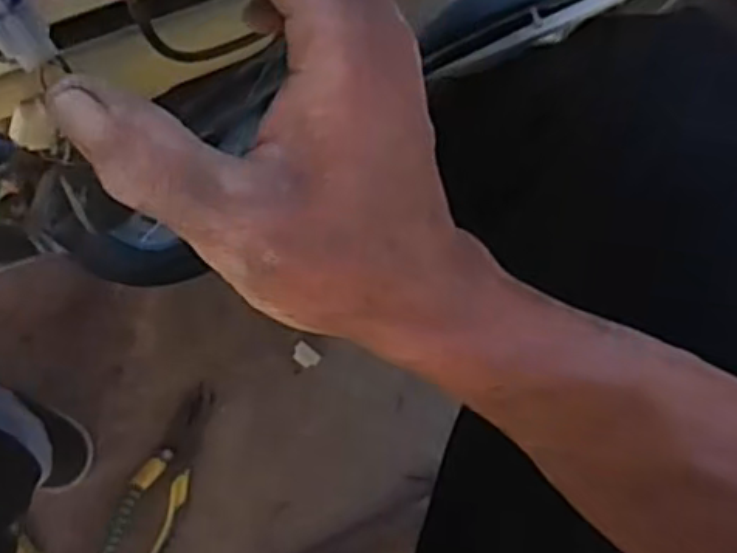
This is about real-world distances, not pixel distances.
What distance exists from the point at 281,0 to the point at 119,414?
0.66 m

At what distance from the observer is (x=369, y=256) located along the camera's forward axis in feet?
0.82

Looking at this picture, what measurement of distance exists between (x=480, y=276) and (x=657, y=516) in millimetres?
127

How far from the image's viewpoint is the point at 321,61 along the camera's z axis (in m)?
0.23

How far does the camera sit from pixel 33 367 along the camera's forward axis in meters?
0.79

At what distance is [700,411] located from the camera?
307 mm

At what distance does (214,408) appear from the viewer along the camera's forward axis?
83.8 cm

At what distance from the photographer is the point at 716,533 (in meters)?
0.33

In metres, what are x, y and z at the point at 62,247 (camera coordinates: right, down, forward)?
(-0.195, -0.018, 0.531)

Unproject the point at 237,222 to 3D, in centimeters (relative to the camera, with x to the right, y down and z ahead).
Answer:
(-3.6, -1.4, 22.8)

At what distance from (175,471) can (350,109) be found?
0.65 meters

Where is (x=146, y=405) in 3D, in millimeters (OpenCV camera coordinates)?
(-221, 127, 822)

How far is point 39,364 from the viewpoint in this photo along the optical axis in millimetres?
789

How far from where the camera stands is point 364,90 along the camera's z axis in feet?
0.77

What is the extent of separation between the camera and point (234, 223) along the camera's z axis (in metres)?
0.23
